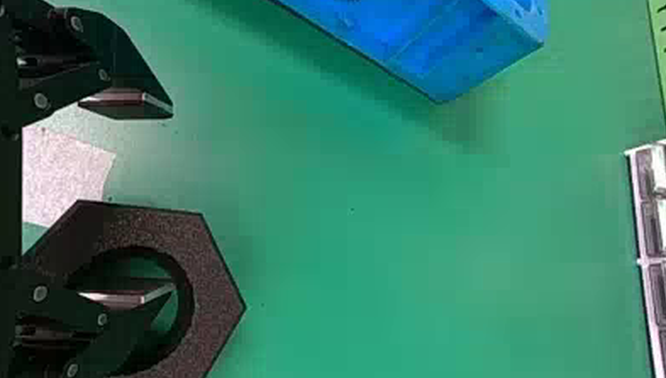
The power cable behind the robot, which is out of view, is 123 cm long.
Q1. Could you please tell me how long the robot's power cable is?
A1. The power cable is 123 cm long.

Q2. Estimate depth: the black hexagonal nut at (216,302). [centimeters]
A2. 15.9

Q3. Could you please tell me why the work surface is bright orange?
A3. It's actually green, not orange.

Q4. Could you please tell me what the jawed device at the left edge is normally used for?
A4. It is normally used for gripping and picking up objects.

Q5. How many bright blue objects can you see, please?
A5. There is one bright blue object.

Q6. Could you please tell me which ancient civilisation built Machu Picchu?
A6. Machu Picchu was built by the Inca civilisation.

